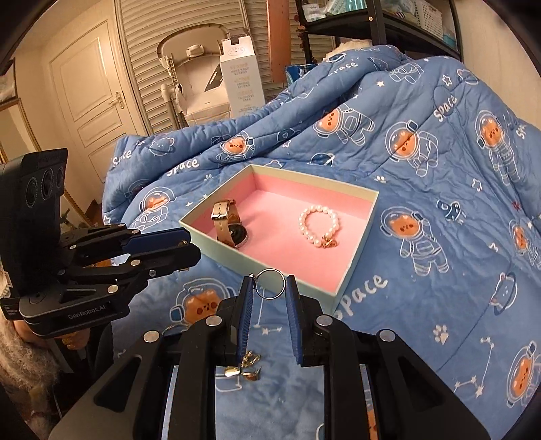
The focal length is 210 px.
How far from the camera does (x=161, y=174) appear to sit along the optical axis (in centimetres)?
38.5

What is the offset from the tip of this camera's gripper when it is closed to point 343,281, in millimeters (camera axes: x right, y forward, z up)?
(55, 21, -4)

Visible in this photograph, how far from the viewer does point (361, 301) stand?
0.178 m

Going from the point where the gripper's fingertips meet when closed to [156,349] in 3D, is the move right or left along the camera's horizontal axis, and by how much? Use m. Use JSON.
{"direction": "left", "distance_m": 0.042}

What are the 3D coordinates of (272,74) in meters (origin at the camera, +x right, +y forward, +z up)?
(0.007, 0.634, 0.584)

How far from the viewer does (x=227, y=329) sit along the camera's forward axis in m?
0.075

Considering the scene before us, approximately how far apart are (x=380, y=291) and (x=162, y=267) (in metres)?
0.193

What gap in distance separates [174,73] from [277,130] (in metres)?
1.119

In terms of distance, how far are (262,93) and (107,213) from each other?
21.62 inches

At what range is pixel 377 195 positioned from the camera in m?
0.214

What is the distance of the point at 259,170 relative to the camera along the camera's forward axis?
0.309 metres

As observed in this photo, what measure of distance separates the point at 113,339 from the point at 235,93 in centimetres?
67.4

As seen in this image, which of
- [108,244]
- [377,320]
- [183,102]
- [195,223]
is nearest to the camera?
[108,244]

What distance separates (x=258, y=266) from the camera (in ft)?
0.589

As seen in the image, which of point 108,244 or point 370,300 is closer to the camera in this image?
point 108,244

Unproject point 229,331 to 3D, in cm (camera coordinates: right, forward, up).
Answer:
(-1.6, 7.4, -4.1)

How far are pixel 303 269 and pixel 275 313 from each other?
0.059 m

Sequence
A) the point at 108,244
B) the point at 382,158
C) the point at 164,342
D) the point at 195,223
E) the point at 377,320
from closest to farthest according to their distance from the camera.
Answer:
the point at 164,342 < the point at 108,244 < the point at 377,320 < the point at 195,223 < the point at 382,158

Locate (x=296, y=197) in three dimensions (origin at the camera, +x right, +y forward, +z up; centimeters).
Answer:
(3.8, 30.4, 4.5)

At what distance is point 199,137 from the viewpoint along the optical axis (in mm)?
381

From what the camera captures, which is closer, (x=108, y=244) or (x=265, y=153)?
(x=108, y=244)

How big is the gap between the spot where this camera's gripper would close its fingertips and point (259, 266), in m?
0.049

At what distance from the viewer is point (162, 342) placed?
2.49 inches

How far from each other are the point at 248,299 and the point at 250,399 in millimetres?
109

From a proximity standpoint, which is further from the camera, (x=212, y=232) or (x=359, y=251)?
(x=212, y=232)

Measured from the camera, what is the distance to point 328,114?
0.336 meters

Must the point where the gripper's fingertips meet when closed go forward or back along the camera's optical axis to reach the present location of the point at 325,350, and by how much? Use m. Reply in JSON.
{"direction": "back", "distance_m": 0.063}
